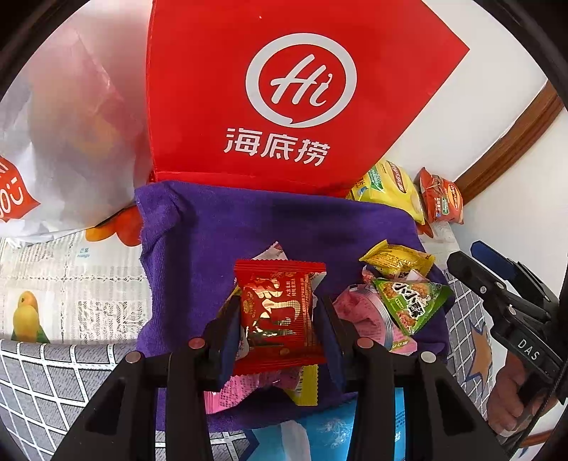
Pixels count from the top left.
Question: Please give distance of the purple cloth at <269, 227> from the spot at pixel <275, 88>.
A. 14.0 cm B. 6.4 cm C. 3.0 cm D. 1.4 cm
Answer: A. 14.0 cm

Question: Find the difference in distance from the camera, the purple cloth at <269, 227> versus the red snack packet at <278, 312>.
A. 12.3 cm B. 6.0 cm C. 1.4 cm D. 2.9 cm
Answer: A. 12.3 cm

Question: depth check: the green packet at <411, 305> beyond the blue pack at <340, 425>?
A. No B. Yes
Answer: B. Yes

Question: Report the depth value at the spot at pixel <275, 88>.
A. 1.9 cm B. 12.9 cm C. 3.6 cm D. 6.8 cm
Answer: B. 12.9 cm

Question: Say the depth of the spot at pixel <158, 307>.
A. 57.3 cm B. 14.0 cm C. 116.1 cm D. 28.3 cm
Answer: B. 14.0 cm

